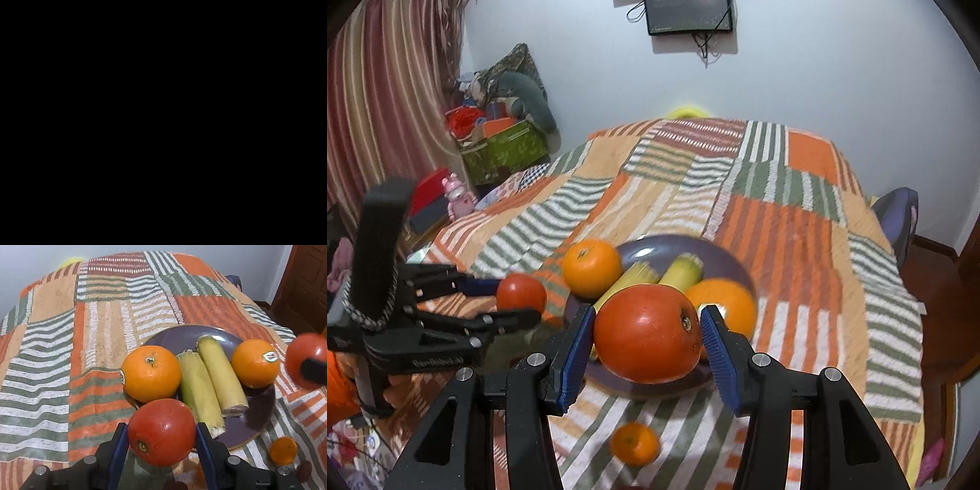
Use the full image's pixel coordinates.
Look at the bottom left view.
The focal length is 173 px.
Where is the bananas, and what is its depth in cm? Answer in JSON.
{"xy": [214, 381], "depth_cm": 19.3}
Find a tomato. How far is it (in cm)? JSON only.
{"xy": [162, 432], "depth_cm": 9.6}
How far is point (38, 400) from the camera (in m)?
0.19
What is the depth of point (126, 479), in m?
0.15
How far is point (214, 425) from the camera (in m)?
0.15
